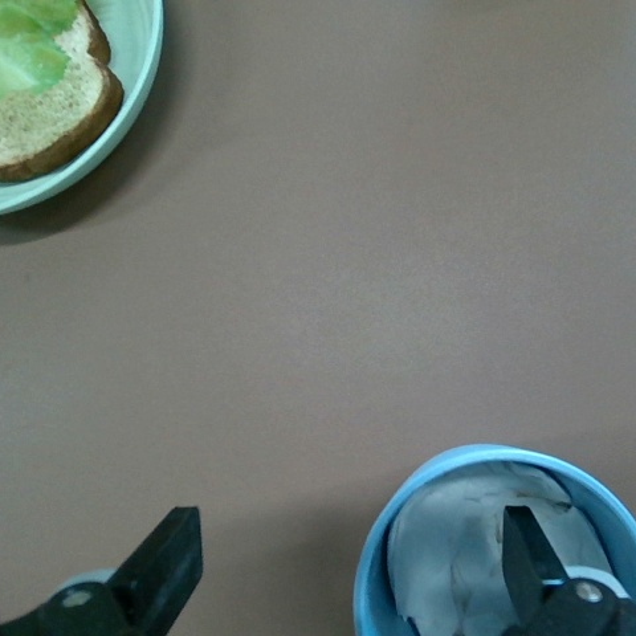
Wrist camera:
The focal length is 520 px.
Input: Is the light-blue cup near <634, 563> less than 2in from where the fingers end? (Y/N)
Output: N
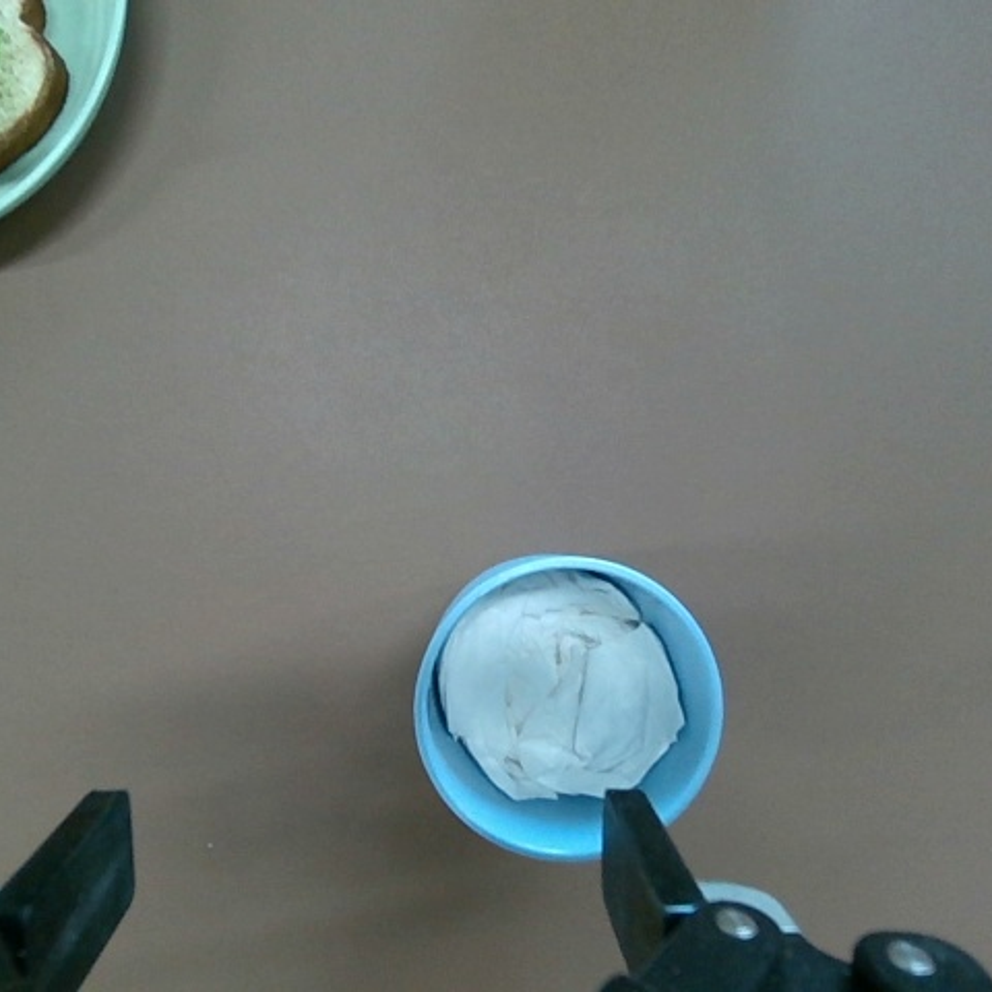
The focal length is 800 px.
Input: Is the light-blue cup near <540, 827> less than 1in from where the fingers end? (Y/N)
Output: N
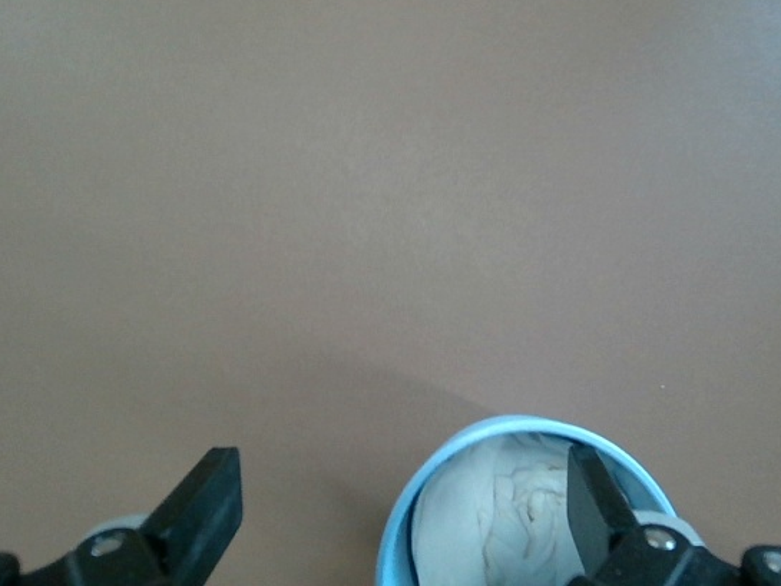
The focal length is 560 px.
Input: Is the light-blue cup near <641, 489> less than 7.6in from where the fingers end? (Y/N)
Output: Y
